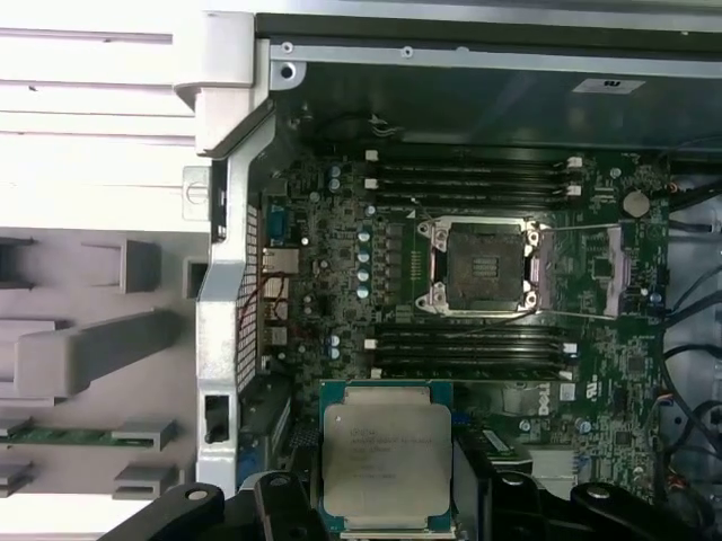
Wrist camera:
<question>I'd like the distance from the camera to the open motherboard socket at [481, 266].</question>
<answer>approximately 0.338 m</answer>
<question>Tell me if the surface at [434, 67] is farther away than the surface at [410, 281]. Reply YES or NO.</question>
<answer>NO</answer>
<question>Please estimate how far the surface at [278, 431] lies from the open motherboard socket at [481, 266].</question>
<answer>approximately 0.187 m</answer>
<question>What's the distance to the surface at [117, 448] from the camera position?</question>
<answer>approximately 0.340 m</answer>
